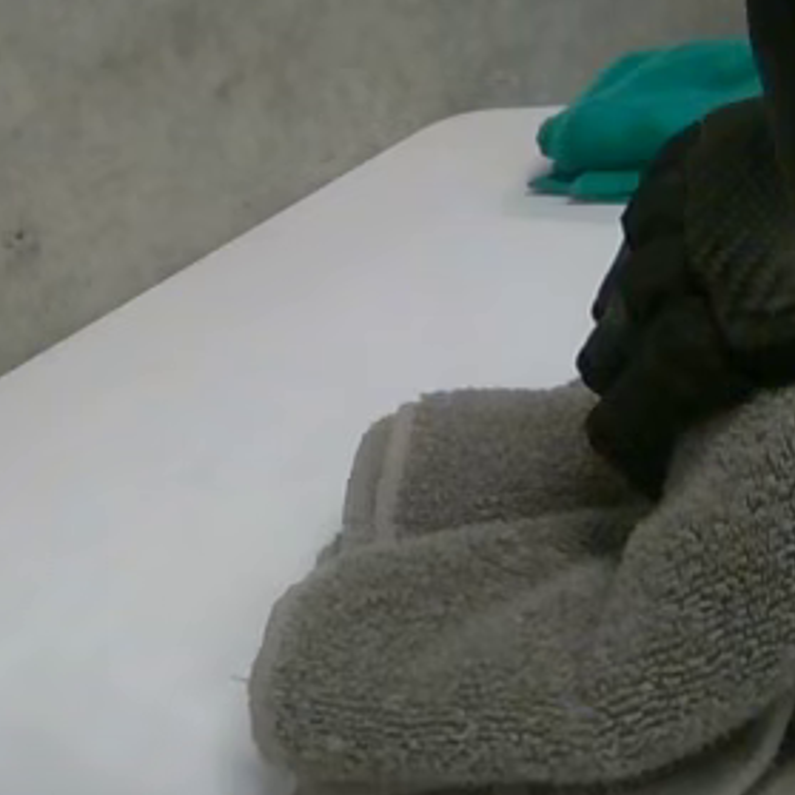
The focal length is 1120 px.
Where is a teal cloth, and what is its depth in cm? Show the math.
Position in the image: (651, 95)
Endpoints: (544, 193), (732, 39)
Size in the image = √((732 − 544)² + (193 − 39)²) = 243 px
True size ≈ 15.5 cm
Distance = focal length × true size / size in the image = 1120 × 15.5 / 243 = 71.4 cm
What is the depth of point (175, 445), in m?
0.561
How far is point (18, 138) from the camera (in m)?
0.734
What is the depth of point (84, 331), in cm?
77.2
